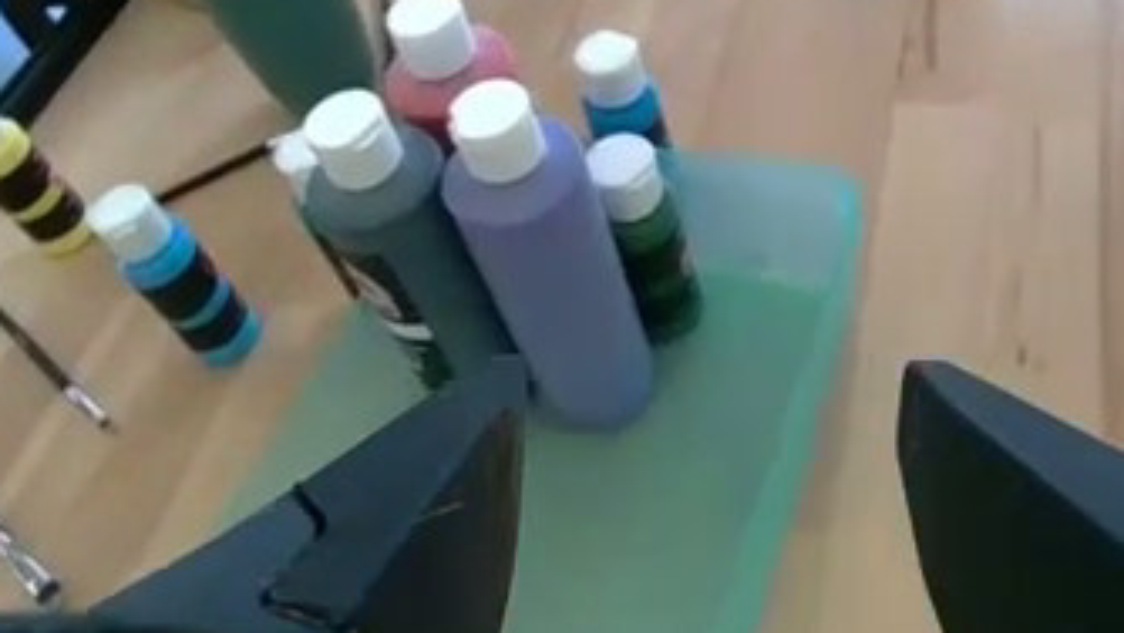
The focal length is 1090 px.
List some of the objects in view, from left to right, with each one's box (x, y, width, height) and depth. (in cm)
1. blue paint bottle: [87, 185, 172, 182]; 46.5 cm
2. gray paint bottle: [300, 91, 215, 296]; 36.4 cm
3. purple paint bottle: [441, 81, 212, 350]; 35.5 cm
4. blue paint bottle: [572, 30, 98, 118]; 45.6 cm
5. green paint bottle: [586, 135, 117, 208]; 41.3 cm

